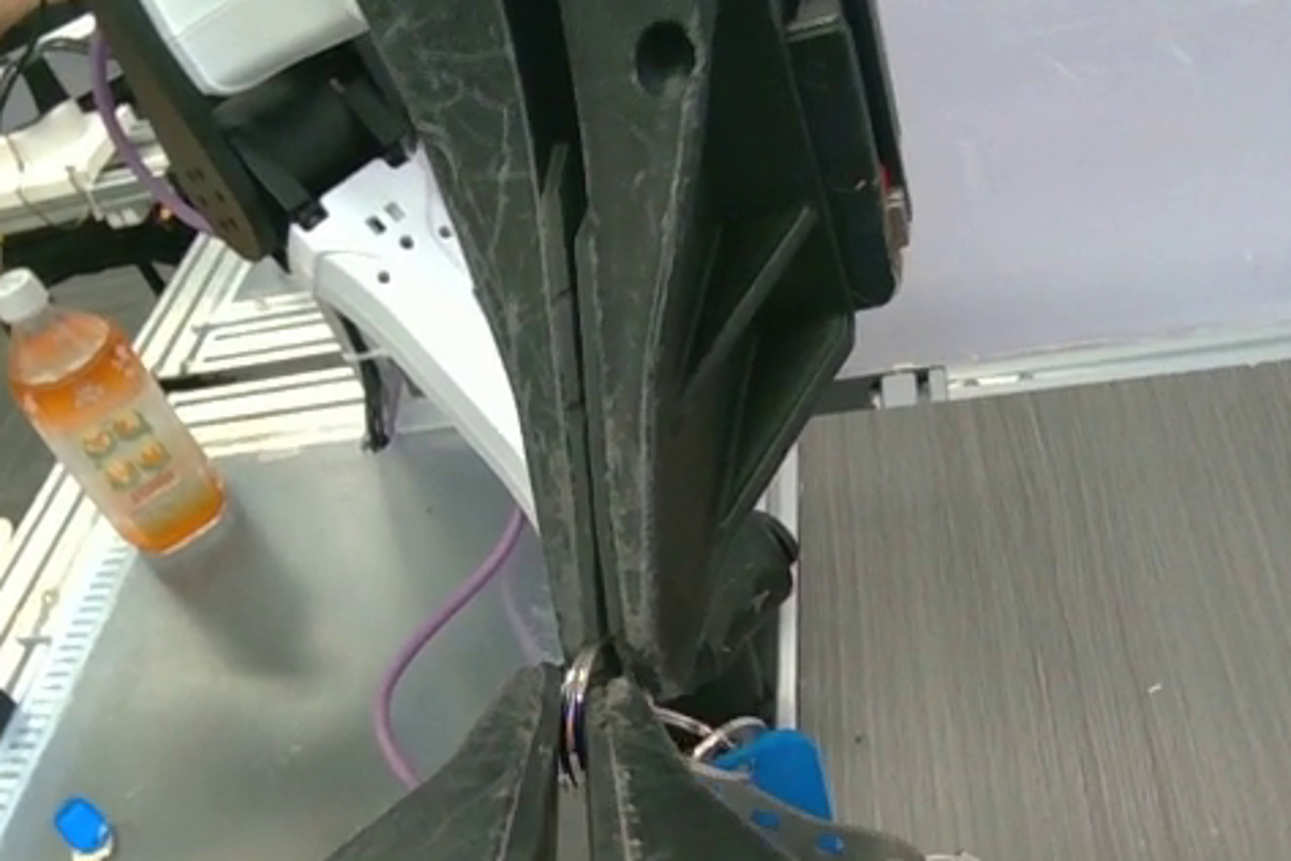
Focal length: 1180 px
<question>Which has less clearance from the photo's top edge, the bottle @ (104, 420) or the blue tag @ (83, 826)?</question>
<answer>the bottle</answer>
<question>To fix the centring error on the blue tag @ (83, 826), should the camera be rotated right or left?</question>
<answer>left</answer>
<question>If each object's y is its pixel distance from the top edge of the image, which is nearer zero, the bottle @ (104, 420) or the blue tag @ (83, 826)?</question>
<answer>the bottle</answer>
